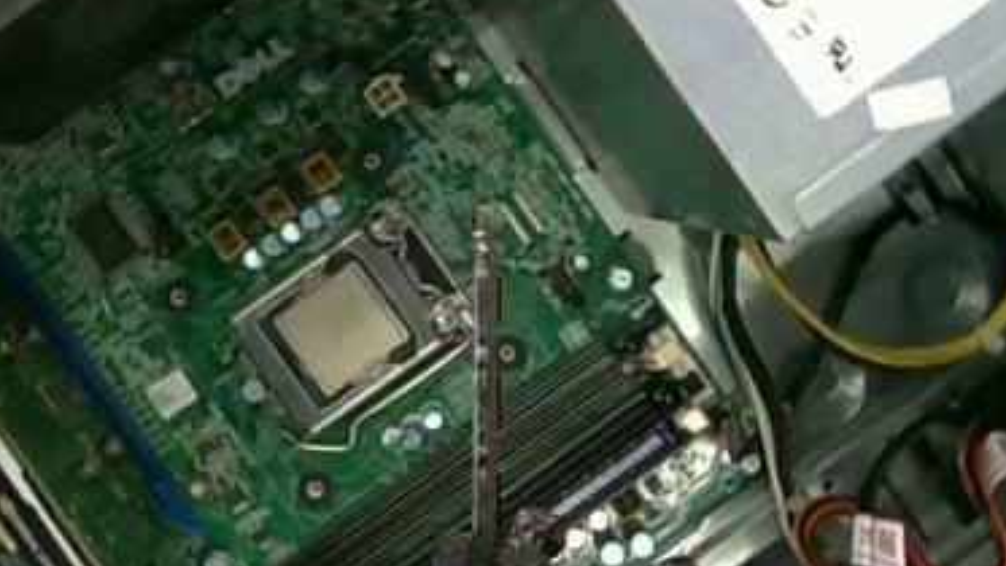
Q1. How long does the CPU socket at pixel (349, 330) measure from end to end (cm)? Use a full sentence.
A1. Along its longest axis, the CPU socket at pixel (349, 330) measures 6.6 centimeters.

Q2. Estimate the CPU socket at pixel (349, 330)'s real width, not how big it looks in the image. Report lengths in cm. Use a full sentence.
A2. To fit around the CPU socket at pixel (349, 330), the fingers should spread 4.6 centimeters.

Q3. Determine the distance from the CPU socket at pixel (349, 330) to the green motherboard at pixel (133, 370). Report lengths in cm. Use a full sentence.
A3. Between the CPU socket at pixel (349, 330) and the green motherboard at pixel (133, 370), the distance is 7.1 centimeters.

